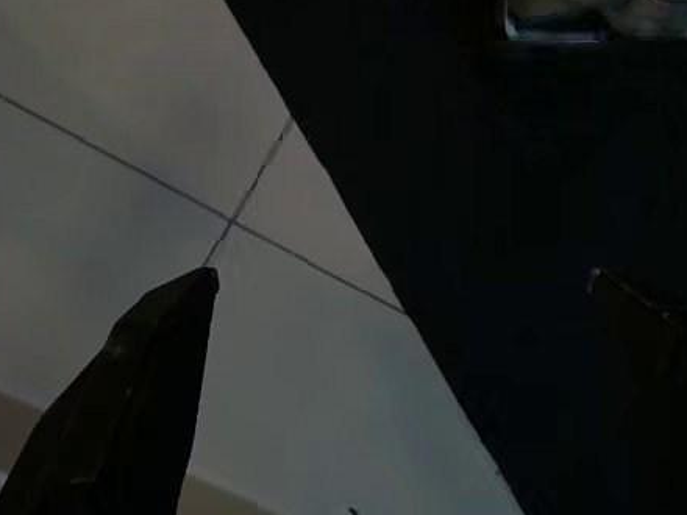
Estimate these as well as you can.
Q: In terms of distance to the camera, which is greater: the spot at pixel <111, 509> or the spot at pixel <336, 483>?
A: spot at pixel <336, 483>
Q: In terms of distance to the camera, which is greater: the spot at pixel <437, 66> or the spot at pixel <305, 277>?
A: spot at pixel <305, 277>
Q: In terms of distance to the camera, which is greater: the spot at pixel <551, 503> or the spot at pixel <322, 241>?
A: spot at pixel <551, 503>
